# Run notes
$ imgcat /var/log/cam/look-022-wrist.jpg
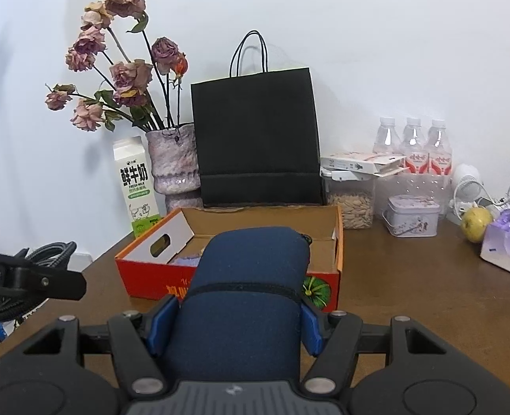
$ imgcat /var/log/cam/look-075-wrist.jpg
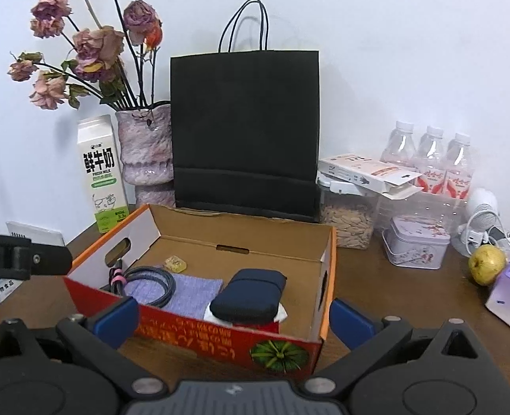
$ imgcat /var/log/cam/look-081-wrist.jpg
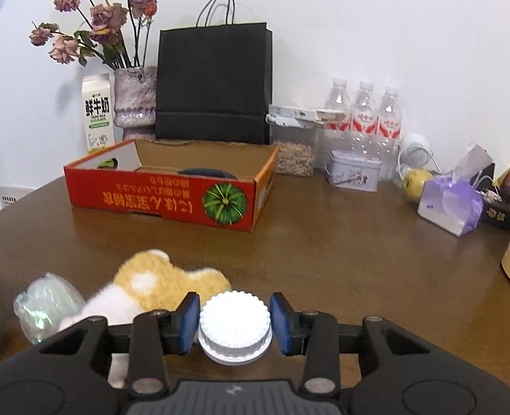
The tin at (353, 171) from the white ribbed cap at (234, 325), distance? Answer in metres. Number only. 0.508
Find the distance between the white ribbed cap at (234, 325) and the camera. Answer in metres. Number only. 0.126
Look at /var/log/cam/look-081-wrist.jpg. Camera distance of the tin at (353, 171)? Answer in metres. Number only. 0.571
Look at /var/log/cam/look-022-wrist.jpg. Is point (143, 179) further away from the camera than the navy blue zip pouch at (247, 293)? Yes.
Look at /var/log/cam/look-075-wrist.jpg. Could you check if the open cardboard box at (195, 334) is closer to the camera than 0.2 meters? No.
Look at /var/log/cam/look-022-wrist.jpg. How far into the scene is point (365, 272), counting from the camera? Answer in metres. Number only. 0.436
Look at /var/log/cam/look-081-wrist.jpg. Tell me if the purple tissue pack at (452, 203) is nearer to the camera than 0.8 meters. Yes.
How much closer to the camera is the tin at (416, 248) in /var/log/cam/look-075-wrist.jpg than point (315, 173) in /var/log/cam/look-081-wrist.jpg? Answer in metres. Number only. 0.225
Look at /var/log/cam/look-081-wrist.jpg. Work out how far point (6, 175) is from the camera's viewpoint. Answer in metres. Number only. 0.949
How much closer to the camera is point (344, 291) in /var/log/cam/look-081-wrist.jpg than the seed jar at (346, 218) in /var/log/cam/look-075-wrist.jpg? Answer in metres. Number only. 0.195
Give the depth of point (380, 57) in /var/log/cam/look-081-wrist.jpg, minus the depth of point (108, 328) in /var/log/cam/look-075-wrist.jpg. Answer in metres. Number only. 0.492
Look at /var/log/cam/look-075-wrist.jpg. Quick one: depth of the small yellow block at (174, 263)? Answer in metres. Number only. 0.443
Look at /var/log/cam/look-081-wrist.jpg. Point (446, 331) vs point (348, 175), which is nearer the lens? point (446, 331)
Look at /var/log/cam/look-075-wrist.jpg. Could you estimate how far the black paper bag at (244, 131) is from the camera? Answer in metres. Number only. 0.457
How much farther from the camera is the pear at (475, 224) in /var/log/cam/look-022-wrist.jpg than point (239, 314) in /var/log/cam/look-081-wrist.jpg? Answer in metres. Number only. 0.312
